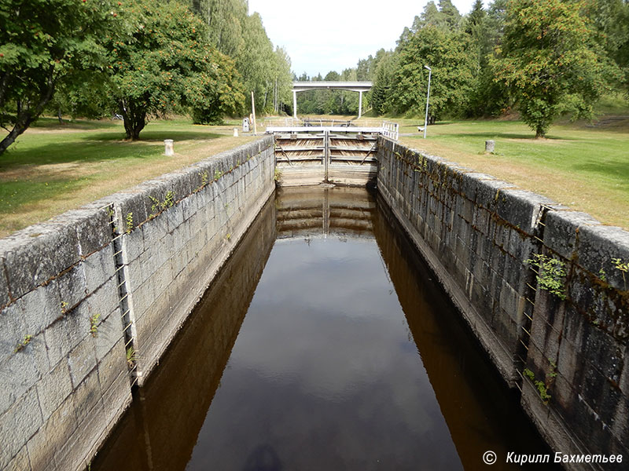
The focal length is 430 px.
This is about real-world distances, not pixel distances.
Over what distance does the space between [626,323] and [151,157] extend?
42.9 feet

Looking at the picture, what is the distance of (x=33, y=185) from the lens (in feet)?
27.7

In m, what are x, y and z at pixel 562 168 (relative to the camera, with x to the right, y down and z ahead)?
(6.88, -1.86, 11.95)

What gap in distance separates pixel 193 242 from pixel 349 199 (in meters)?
12.5

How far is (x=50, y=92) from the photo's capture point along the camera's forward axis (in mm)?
10383

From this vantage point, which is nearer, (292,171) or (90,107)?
(90,107)

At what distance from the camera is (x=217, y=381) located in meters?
6.85

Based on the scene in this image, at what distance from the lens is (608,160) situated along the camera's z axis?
14.2 metres

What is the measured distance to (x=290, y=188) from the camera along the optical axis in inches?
901

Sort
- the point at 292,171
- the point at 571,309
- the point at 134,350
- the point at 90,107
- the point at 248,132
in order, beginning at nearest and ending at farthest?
the point at 571,309 < the point at 134,350 < the point at 90,107 < the point at 292,171 < the point at 248,132

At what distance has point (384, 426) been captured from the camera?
572 centimetres

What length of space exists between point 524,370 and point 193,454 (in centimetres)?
436

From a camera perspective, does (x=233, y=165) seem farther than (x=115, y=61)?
No

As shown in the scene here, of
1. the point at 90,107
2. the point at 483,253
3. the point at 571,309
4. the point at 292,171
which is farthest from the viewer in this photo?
the point at 292,171

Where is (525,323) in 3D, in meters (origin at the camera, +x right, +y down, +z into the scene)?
(2.79, 1.17, 5.69)

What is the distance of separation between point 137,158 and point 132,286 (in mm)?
8454

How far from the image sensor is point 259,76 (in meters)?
46.0

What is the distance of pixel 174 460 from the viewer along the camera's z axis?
5.23 meters

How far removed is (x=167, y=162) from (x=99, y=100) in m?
5.85

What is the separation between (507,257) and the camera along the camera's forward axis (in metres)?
6.21

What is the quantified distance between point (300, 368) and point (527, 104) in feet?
67.4

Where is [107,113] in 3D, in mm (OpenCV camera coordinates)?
(-9488, -5599, 19734)

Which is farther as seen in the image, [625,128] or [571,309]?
[625,128]
